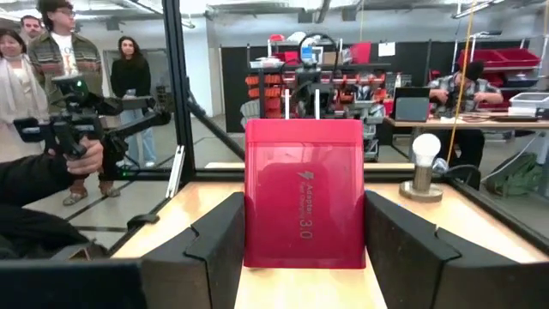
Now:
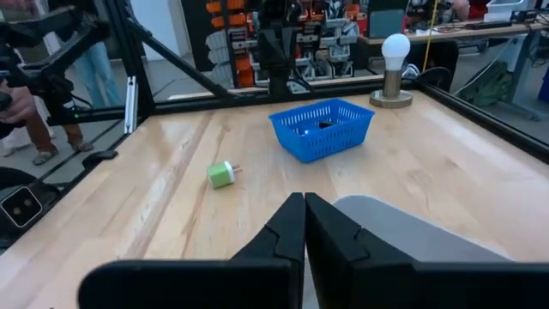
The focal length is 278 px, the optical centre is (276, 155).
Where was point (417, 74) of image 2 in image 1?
[445, 168]
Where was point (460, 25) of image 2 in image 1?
[484, 115]
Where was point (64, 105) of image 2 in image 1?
[117, 163]
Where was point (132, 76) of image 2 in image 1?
[181, 145]
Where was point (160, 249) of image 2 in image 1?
out of view
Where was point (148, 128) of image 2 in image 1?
[187, 194]
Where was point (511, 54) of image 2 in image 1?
[540, 146]
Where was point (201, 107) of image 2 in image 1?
[237, 179]
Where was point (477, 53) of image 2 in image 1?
[503, 140]
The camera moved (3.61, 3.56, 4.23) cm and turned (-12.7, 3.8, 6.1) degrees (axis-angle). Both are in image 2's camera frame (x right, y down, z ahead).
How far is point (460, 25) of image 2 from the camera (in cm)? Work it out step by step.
Same point in image 1: (484, 115)
Lens distortion: small
With the camera's turn undone = (484, 115) rotated by (12.7, -3.8, -6.1) degrees = (460, 31)
Disparity in y = 31 - 25 = 6 px, too small to triangulate
Estimated depth: about 217.5 cm
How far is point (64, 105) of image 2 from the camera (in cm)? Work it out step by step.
Same point in image 1: (117, 163)
Lens distortion: small
With the camera's turn undone = (117, 163) rotated by (12.7, -3.8, -6.1) degrees = (88, 119)
Disparity in x = 88 - 64 = 24 px
Pixels from centre = 88 - 276 = -188 px
Depth = (focal length * move right - pixels from centre * move ahead) / disparity = (278 * 3.61 - (-188) * 4.23) / 24 = (1003.58 - (-795.24)) / 24 = 1798.82 / 24 = 75.0 cm
